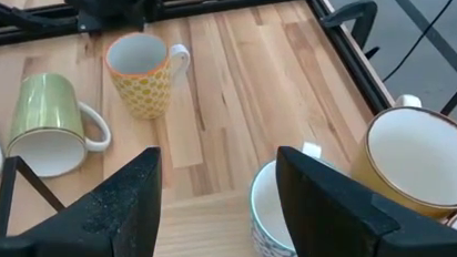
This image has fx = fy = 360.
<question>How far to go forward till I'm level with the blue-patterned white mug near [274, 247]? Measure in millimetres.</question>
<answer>135 millimetres</answer>
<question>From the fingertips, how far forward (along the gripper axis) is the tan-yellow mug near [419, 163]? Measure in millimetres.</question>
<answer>162 millimetres</answer>
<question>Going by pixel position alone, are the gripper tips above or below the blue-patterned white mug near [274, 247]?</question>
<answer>Above</answer>
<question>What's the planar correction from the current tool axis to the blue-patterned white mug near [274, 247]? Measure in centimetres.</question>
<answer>Right: 5.9 centimetres, down: 16.1 centimetres</answer>
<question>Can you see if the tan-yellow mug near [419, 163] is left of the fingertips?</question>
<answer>No</answer>
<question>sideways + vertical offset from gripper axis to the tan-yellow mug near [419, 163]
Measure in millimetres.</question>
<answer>Right: 180 millimetres, down: 99 millimetres</answer>
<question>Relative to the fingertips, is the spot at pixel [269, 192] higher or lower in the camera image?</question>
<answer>Lower</answer>
